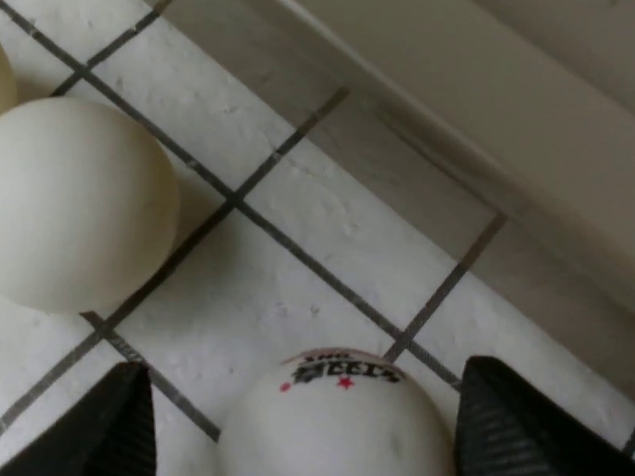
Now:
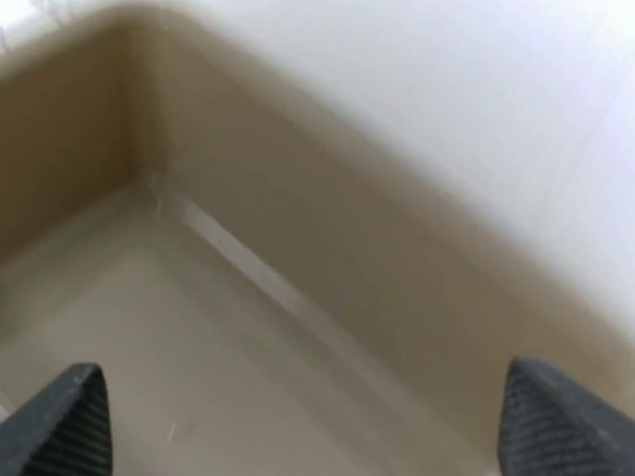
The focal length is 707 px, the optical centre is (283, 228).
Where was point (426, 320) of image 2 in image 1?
out of view
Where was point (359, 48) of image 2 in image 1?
out of view
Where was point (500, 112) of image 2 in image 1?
out of view
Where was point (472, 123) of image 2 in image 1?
out of view
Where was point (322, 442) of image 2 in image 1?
out of view
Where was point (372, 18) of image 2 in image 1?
out of view
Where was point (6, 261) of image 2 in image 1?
out of view
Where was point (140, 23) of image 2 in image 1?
out of view
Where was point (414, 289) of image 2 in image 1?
out of view
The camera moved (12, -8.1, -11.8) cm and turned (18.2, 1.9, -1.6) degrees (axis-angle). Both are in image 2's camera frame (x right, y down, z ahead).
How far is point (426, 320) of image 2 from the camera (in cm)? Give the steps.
Same point in image 1: out of view, so can't triangulate
Estimated depth ≈ 30.8 cm
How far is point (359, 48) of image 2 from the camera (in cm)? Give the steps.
Same point in image 1: out of view, so can't triangulate
Estimated depth ≈ 31.7 cm
